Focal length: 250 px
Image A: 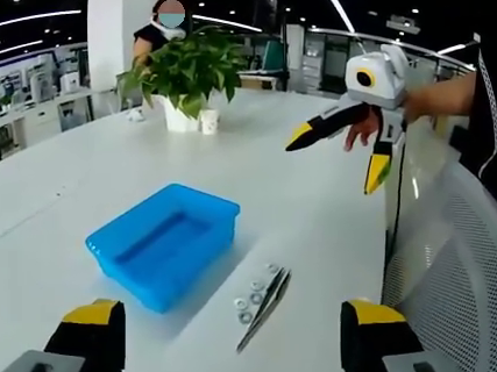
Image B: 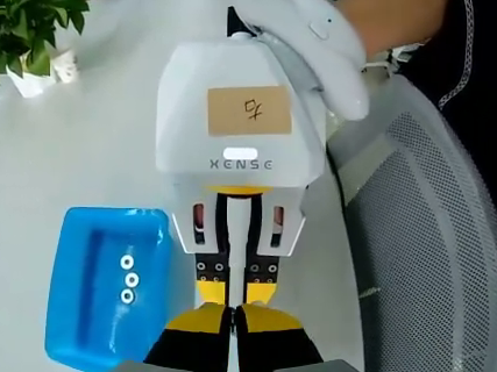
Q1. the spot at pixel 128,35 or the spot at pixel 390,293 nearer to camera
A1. The spot at pixel 390,293.

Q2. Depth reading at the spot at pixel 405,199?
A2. About 25.9 cm.

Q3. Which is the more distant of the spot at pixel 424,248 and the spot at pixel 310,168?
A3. The spot at pixel 424,248.

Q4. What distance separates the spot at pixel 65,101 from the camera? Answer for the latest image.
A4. About 38.8 cm.

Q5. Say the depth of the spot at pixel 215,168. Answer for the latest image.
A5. About 7.3 cm.

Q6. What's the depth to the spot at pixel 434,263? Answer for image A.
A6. About 23.8 cm.

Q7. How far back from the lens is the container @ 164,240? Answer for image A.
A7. About 32.1 cm.

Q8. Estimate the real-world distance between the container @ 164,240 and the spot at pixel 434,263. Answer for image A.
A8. About 36.8 cm.

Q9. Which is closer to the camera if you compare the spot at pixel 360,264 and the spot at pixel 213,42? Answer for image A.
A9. The spot at pixel 360,264.

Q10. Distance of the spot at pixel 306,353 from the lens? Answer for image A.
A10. About 19.1 cm.

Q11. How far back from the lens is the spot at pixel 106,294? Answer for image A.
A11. About 23.0 cm.

